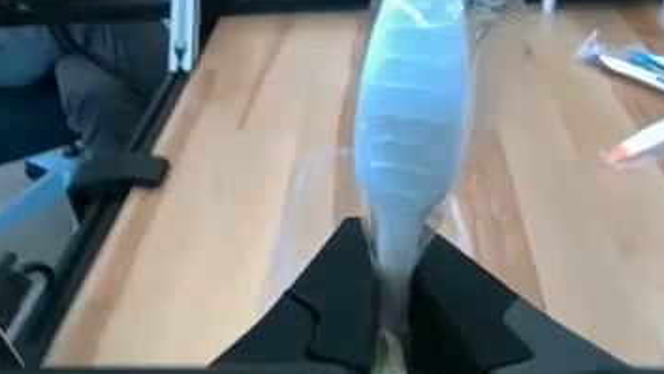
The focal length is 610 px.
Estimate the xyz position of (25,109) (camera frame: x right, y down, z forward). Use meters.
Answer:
(-0.553, -0.139, 1.083)

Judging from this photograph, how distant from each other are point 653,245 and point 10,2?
60.1 cm

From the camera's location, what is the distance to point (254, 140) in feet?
1.352

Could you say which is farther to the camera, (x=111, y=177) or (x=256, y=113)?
(x=256, y=113)

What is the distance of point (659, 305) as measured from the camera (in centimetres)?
28.3

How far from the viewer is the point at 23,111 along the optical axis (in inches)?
42.58

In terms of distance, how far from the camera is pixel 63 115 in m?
1.081

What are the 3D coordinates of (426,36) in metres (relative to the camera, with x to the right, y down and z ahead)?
(0.012, -0.020, 0.080)

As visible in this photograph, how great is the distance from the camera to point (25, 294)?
0.958ft

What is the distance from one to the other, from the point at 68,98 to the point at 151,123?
2.079 feet

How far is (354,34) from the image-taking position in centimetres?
52.8

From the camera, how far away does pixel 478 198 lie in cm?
35.0

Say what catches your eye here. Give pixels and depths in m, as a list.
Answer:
- wrapped green toothbrush [407,81]: 0.082 m

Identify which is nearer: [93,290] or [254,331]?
[254,331]

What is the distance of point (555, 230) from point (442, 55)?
0.881 feet

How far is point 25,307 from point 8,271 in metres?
0.019

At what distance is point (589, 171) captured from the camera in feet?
1.182

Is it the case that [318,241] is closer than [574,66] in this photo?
Yes
